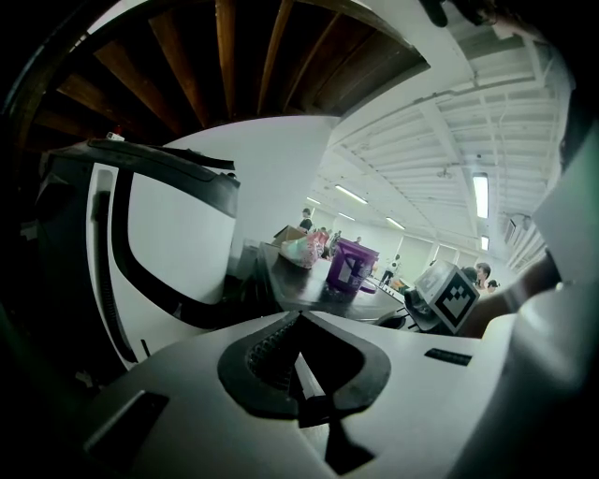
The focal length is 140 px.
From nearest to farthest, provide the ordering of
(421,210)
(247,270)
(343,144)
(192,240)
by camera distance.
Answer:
(192,240), (247,270), (343,144), (421,210)

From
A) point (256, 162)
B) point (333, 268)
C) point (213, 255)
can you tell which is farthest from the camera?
point (256, 162)

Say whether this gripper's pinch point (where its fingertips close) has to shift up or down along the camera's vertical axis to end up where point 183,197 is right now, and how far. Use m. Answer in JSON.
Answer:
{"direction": "up", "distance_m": 0.146}

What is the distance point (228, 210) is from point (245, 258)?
89.7cm

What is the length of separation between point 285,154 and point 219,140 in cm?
73.2

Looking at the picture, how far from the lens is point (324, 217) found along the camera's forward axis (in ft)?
18.14

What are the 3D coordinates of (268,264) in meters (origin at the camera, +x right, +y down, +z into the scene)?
(-0.098, 0.076, 0.458)

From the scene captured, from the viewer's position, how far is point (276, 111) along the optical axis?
1.20 metres

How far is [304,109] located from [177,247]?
1.84m

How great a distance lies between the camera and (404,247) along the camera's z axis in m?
4.71

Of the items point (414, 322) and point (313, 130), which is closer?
point (414, 322)

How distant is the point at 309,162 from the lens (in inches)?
63.22

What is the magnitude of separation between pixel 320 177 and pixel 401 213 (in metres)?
2.97

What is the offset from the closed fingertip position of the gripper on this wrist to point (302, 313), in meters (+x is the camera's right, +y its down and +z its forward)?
(-0.004, 0.002, -0.009)

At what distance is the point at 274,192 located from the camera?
1.55m

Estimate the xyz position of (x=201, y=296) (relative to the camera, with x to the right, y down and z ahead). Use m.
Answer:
(-0.271, 0.155, 0.341)

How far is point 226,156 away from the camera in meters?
1.24

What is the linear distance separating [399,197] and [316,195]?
2757mm

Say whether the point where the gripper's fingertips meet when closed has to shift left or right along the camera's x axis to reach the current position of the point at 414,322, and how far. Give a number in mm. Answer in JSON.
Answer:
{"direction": "right", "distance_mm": 159}

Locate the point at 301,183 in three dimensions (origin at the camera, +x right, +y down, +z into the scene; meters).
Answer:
(0.046, -0.703, 1.653)

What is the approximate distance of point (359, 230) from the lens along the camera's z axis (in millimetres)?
5426

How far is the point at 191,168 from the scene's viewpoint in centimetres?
26.7

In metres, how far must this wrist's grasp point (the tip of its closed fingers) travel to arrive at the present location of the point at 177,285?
0.35

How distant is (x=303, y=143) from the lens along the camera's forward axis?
1.50 metres

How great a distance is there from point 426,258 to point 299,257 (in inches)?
220.86

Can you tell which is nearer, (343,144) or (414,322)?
(414,322)

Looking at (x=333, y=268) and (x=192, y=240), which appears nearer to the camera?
(x=192, y=240)
